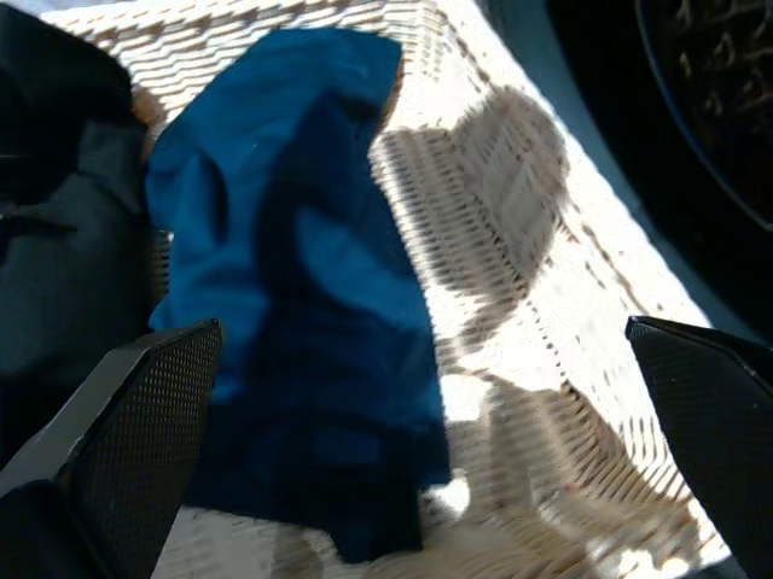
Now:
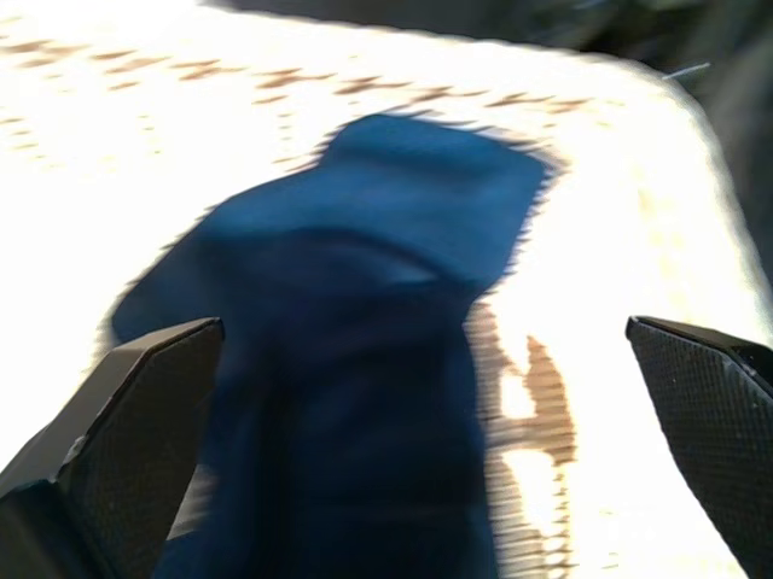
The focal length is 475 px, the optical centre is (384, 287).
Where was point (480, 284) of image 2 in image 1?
[357, 102]
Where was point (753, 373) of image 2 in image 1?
on the gripper
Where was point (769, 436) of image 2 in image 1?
on the gripper
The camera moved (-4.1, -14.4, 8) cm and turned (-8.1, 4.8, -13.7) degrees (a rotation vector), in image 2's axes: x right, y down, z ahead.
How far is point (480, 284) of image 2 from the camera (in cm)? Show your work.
In image 1: (357, 102)
Lens distortion: small
With the camera's turn undone = (357, 102) rotated by (8.1, -4.8, 13.7) degrees = (370, 13)
Disparity in y = 13 - 284 = -271 px
Pixels from centre = 13 - 287 = -274 px
Depth = (focal length * move down - pixels from centre * move ahead) / disparity = (475 * (-14.4) - (-274) * 8) / (-271) = (-6840 - (-2192)) / (-271) = -4648 / (-271) = 17.2 cm
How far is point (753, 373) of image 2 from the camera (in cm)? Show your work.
In image 1: it moves with the camera, so can't triangulate
Depth: about 7.2 cm
